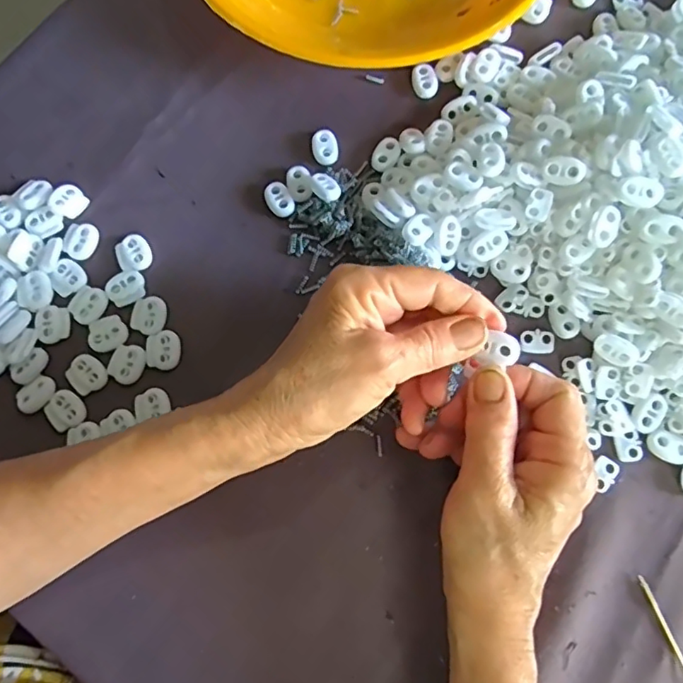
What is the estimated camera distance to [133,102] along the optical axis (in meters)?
0.355

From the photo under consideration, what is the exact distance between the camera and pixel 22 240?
0.324m

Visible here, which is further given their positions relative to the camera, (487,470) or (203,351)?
(203,351)

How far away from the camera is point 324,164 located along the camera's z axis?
0.343 m

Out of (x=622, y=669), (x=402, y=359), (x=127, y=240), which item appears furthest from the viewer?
(x=127, y=240)

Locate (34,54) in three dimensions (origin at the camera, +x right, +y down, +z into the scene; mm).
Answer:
(-201, -188, 368)

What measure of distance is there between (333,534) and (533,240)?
196 mm

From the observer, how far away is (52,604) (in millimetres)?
283

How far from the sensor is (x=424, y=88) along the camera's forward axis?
35.3 cm

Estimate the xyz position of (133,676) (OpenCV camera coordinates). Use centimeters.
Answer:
(-10.6, 17.1, 28.6)

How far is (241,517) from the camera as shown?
0.293 metres

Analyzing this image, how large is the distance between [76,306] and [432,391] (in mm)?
208

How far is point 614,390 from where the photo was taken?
303 mm

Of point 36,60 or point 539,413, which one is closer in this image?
point 539,413

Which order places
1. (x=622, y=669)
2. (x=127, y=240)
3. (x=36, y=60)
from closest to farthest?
1. (x=622, y=669)
2. (x=127, y=240)
3. (x=36, y=60)

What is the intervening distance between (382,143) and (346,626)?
27.0 cm

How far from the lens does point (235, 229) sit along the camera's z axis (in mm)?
336

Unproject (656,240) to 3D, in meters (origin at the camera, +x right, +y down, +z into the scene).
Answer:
(0.164, -0.053, 0.293)

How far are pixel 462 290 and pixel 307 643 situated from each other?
0.189 metres

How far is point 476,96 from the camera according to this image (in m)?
0.345

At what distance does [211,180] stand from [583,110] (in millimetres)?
220

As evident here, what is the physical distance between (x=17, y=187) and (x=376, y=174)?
0.219 meters

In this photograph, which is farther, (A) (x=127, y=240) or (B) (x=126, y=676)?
(A) (x=127, y=240)
